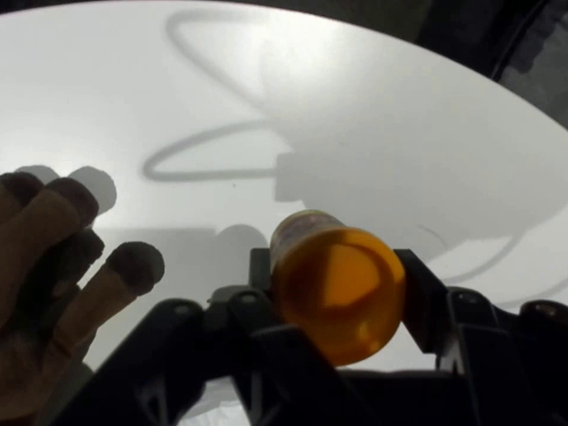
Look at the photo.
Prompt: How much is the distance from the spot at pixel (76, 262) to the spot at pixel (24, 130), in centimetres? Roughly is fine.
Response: 9 cm

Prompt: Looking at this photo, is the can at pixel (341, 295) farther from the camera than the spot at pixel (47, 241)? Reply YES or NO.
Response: NO

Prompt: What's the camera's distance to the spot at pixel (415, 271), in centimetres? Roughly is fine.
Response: 15 cm

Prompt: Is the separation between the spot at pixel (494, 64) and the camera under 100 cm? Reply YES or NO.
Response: YES

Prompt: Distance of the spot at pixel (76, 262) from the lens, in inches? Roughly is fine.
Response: 10 in

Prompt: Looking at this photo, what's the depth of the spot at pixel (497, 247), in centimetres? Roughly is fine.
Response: 34 cm

